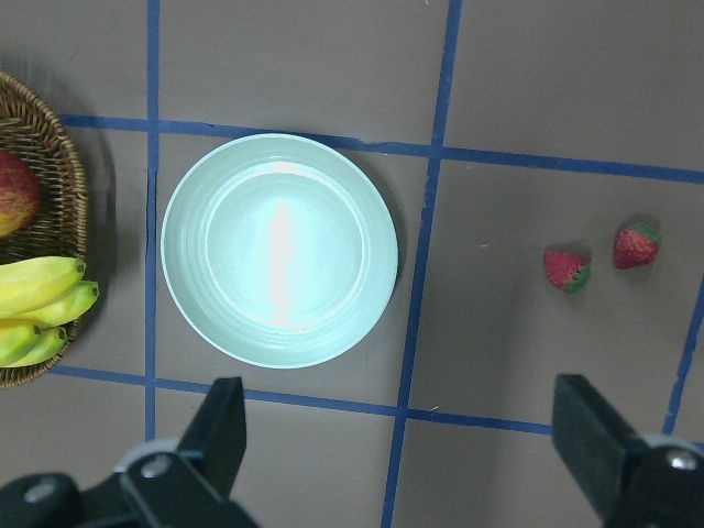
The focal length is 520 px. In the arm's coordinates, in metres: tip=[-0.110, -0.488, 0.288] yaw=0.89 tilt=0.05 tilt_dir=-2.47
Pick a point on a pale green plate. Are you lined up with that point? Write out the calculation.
Pale green plate: pixel (279, 252)
Where the gripper would land: (398, 246)
Gap right in the image ≈ -0.102 m
Gap up in the image ≈ -0.006 m
Image right, in the arm's axes = (cos(yaw), sin(yaw)) = (cos(0.89), sin(0.89)) = (0.629, 0.777)
Image up, in the arm's axes = (-sin(yaw), cos(yaw)) = (-0.777, 0.629)
Move = gap right × image right + gap up × image up = -0.102 × (0.629, 0.777) + (-0.006) × (-0.777, 0.629) = (-0.059, -0.083) m
New position = tip + move = (-0.110, -0.488) + (-0.059, -0.083) = (-0.169, -0.571) m
Distance to move = √((-0.059)² + (-0.083)²) = 0.102 m
Lined up (within 0.02 m)? 0.102 ≥ 0.02, so no
